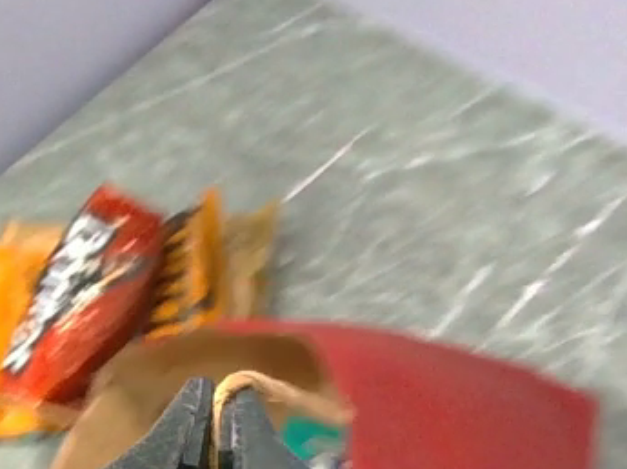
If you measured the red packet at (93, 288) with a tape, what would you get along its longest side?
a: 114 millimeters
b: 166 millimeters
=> b: 166 millimeters
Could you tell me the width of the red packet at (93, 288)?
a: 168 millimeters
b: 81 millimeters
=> b: 81 millimeters
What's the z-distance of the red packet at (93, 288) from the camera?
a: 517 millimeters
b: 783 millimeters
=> a: 517 millimeters
